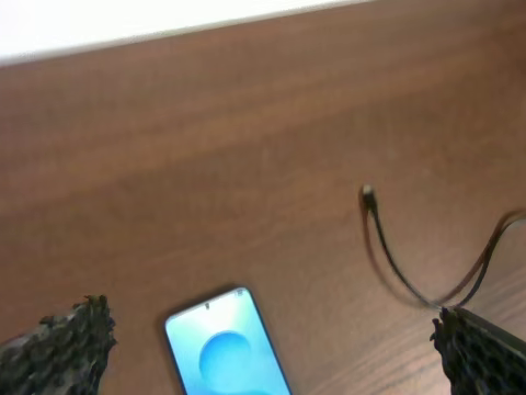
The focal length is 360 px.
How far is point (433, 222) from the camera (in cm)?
37.9
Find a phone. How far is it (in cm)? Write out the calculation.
Position in the image: (226, 358)
Edges: (179, 374), (268, 339)
Size in pixels = sqrt((268 - 179)^2 + (374 - 339)^2) = 96 px
Actual size: about 7.3 cm
Depth = focal length * actual size / size in pixels = 360 * 7.3 / 96 = 27.4 cm
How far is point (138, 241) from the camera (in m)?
0.31
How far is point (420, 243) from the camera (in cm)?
36.6
